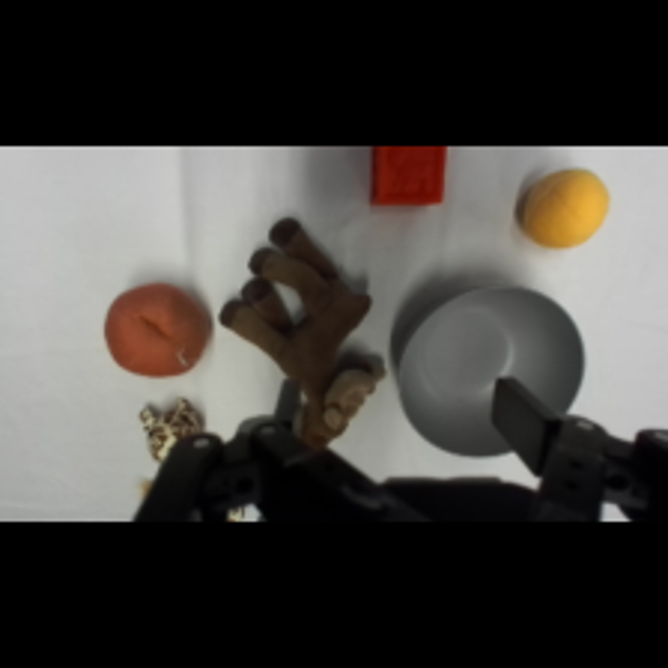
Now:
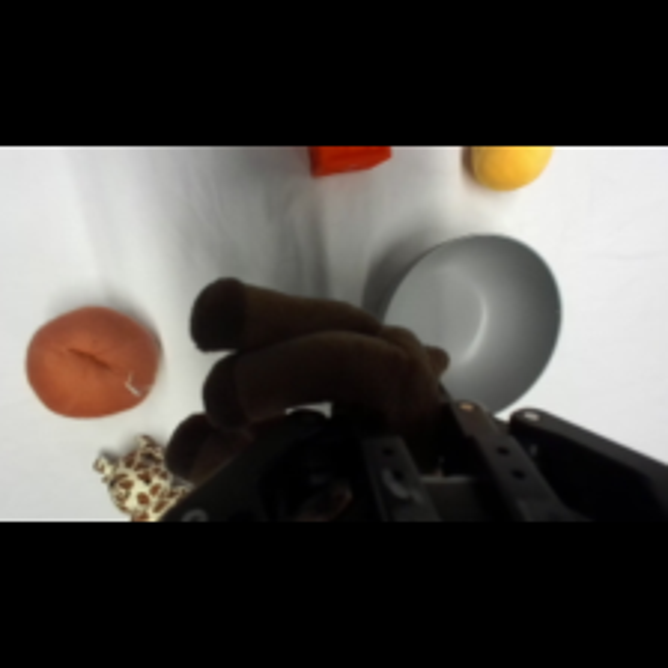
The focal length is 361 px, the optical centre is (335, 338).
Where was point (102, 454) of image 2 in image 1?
[148, 407]
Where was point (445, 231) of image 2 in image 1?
[486, 275]
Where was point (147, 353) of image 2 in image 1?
[199, 332]
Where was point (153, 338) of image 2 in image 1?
[207, 321]
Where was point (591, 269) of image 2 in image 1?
[632, 339]
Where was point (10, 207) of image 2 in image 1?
[120, 193]
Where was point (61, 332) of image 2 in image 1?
[137, 302]
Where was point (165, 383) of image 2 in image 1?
[209, 359]
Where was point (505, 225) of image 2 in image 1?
[548, 279]
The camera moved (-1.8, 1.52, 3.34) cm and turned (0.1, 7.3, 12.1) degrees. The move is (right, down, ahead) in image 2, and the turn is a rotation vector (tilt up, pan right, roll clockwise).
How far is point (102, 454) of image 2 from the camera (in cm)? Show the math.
Same point in image 1: (148, 407)
Lens distortion: small
With the camera's turn undone = (148, 407) rotated by (-0.1, -7.3, -12.1) degrees = (106, 459)
Parallax in y = 459 - 454 = 5 px, too small to triangulate
Depth by eye: about 35.7 cm
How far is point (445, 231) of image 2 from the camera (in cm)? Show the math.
Same point in image 1: (486, 275)
Lens distortion: small
With the camera's turn undone = (486, 275) rotated by (-0.1, -7.3, -12.1) degrees = (419, 254)
Parallax in x = 419 - 445 = -26 px
Pixels from centre = 419 - 335 = 84 px
Depth = (focal length * move right - pixels from centre * move ahead) / parallax = (361 * (-1.8) - 84 * 3.34) / (-26) = (-649.8 - 280.56) / (-26) = -930.36 / (-26) = 35.8 cm
